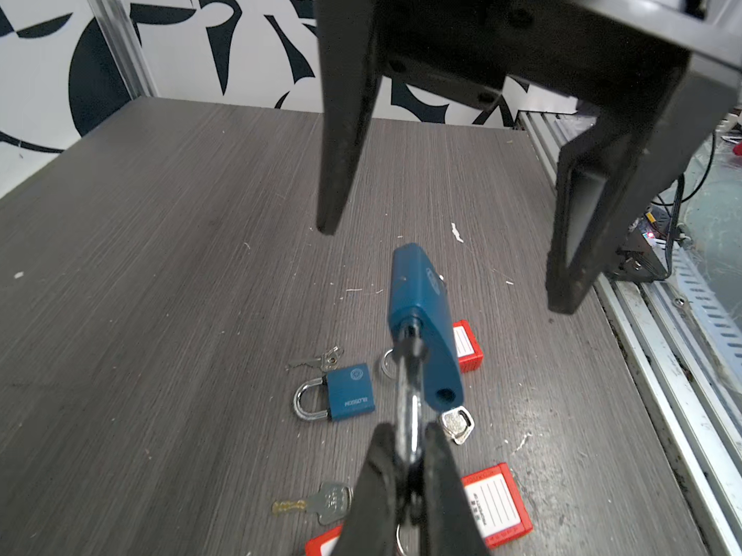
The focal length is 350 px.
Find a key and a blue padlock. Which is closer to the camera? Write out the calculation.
Key: at (331, 502), depth ≈ 24.1 cm
Blue padlock: at (349, 382), depth ≈ 28.5 cm
Comparison: 24.1 < 28.5
Closer: key
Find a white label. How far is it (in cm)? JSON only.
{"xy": [492, 506], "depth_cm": 23.0}
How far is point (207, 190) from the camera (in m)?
0.463
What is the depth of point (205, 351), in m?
0.310
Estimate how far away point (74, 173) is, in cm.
46.8
